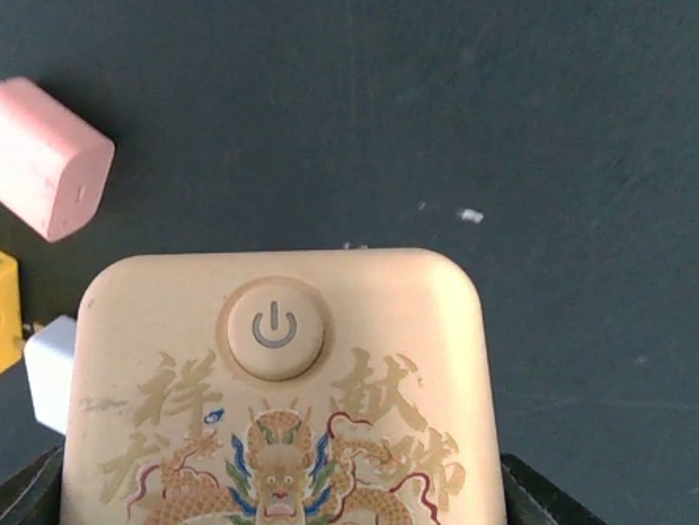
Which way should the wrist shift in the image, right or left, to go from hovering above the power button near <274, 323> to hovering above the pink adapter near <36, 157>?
Left
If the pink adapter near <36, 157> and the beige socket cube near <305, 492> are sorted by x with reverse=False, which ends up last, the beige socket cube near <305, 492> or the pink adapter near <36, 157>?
The beige socket cube
